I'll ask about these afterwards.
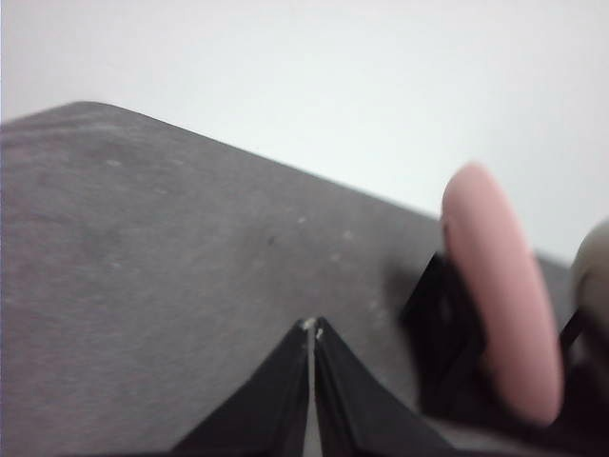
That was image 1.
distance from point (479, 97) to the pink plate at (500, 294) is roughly 486mm
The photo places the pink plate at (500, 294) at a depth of 277mm.
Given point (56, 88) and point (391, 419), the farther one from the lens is point (56, 88).
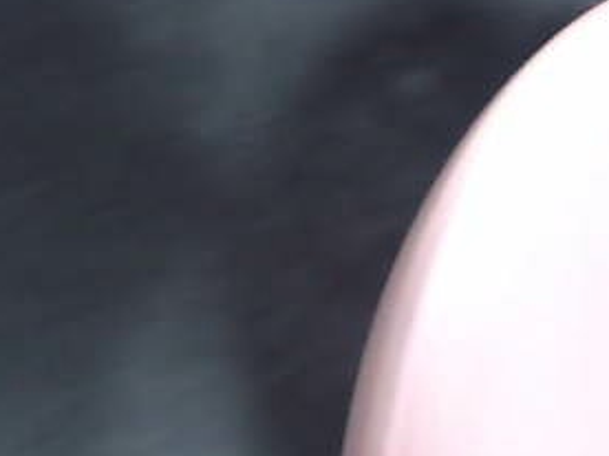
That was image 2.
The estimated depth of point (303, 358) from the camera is 219mm.
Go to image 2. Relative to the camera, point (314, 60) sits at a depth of 233mm.
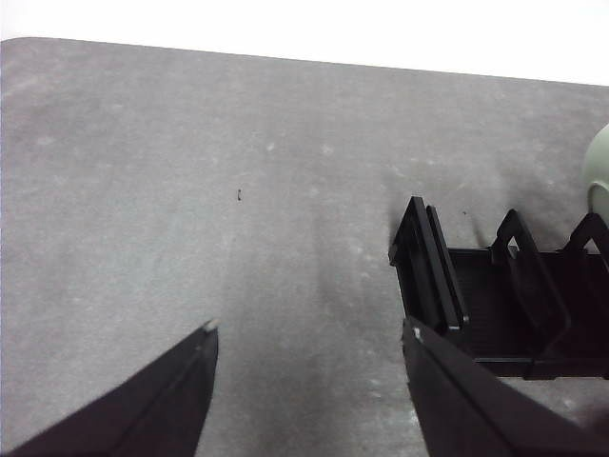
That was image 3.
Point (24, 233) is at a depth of 378mm.
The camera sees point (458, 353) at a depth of 98mm.
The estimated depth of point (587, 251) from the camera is 386mm.
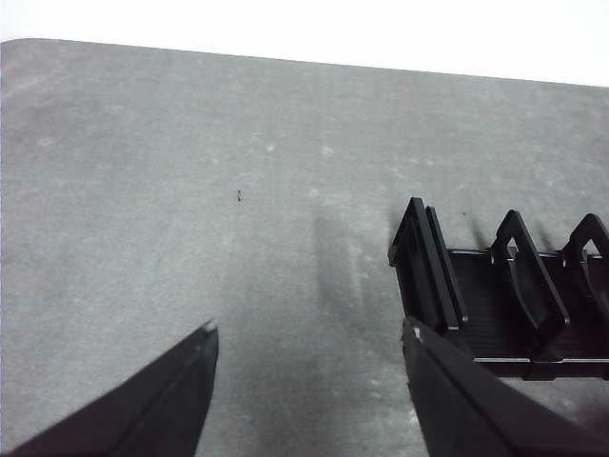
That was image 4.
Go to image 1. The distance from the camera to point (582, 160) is 703mm.
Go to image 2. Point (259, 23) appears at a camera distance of 228mm.
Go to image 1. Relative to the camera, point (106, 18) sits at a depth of 661mm.
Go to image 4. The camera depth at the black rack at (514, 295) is 364mm.
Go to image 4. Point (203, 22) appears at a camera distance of 592mm.
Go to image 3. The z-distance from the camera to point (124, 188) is 426mm.
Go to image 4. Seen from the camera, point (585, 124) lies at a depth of 592mm.
